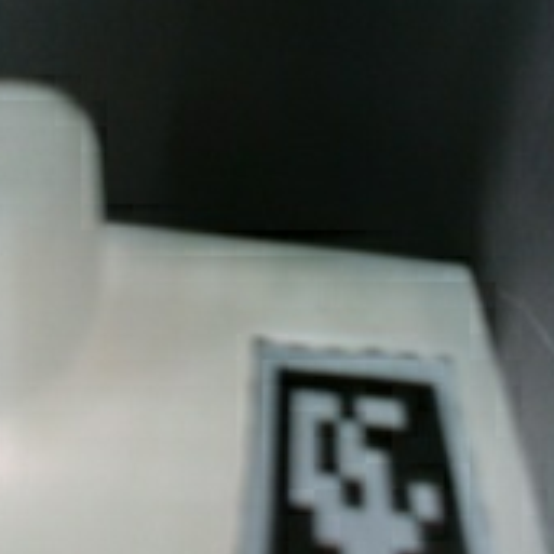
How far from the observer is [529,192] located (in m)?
0.074

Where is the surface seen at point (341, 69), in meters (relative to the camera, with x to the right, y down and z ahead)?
(0.009, -0.016, 0.069)

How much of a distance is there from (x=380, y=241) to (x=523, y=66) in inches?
0.93

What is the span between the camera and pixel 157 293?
0.225ft

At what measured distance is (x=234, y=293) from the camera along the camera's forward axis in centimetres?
7.0

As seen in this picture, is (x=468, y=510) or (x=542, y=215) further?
(x=542, y=215)

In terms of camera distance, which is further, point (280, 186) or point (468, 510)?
point (280, 186)

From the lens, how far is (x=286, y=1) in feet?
0.219

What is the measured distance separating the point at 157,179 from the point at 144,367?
0.064 feet

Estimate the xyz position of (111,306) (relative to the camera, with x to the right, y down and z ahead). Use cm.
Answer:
(-2.1, 0.2, 6.6)

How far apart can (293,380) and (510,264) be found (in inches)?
1.49

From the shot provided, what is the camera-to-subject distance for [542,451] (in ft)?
0.288

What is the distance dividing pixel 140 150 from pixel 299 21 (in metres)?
0.025

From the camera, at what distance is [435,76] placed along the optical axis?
0.227 ft

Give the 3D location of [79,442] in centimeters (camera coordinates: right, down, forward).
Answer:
(-2.1, 1.0, 5.5)

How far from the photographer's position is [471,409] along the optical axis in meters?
0.061

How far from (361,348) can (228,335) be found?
0.67 inches

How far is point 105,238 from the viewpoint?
0.074m

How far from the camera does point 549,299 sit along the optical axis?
0.079 meters
